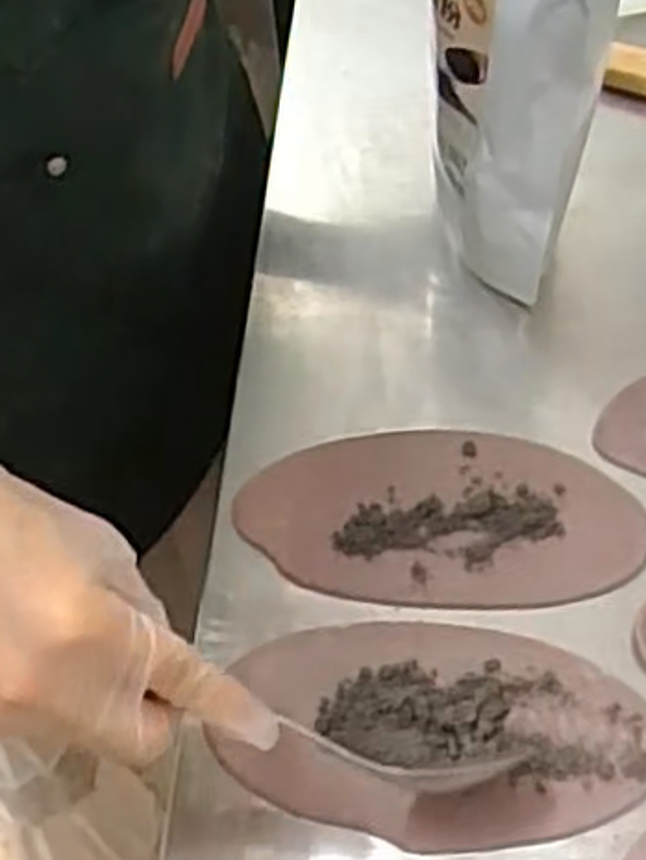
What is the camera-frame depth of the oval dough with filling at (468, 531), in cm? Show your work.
Edges: (232, 518), (645, 518)
Real size across the line of sight: about 19.8 cm
Size in the image = 645 - 232 = 413 px
Focal length: about 1180 px
Depth = focal length * real size / size in the image = 1180 * 19.8 / 413 = 56.6 cm
